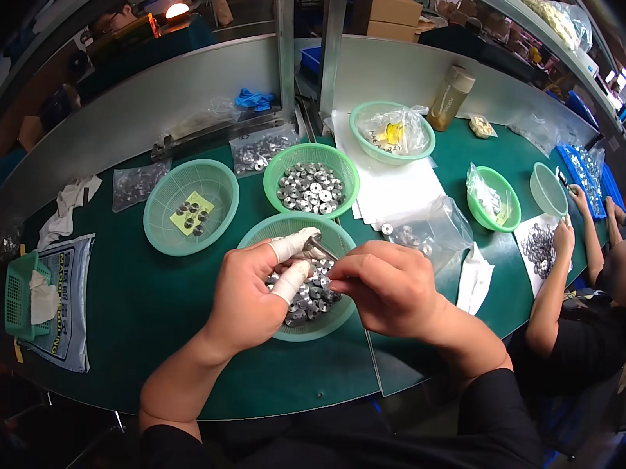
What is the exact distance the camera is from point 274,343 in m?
0.34

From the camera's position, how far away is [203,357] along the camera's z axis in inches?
7.57

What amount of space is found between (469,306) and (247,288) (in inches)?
16.23

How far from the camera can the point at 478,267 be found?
39.2 centimetres

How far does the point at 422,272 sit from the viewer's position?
179 mm

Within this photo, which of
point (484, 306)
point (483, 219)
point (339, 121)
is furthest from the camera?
point (339, 121)

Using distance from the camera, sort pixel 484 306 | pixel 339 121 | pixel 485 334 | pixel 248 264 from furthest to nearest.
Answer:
pixel 339 121, pixel 484 306, pixel 485 334, pixel 248 264

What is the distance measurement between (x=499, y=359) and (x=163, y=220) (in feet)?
2.09

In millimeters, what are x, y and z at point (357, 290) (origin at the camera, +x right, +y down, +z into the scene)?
(40, 50, 207)

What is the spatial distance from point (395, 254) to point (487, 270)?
36.0cm

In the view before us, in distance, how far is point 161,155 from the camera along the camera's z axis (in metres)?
0.45

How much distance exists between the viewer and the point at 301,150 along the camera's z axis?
466mm

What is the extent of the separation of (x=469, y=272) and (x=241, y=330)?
0.42 metres

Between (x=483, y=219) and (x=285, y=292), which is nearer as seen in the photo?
(x=285, y=292)

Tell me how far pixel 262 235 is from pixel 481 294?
0.43 m

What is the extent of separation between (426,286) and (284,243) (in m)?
0.13

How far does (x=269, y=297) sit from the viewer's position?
0.20 m

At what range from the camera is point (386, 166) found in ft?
1.60

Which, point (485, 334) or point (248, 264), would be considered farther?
point (485, 334)

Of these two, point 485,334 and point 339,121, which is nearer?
point 485,334

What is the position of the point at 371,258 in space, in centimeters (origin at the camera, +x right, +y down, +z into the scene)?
(4.7, 1.9, 18.9)

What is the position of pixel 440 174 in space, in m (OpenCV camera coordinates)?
(0.298, -0.141, 0.492)

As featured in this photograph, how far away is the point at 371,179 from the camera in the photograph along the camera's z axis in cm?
47.2
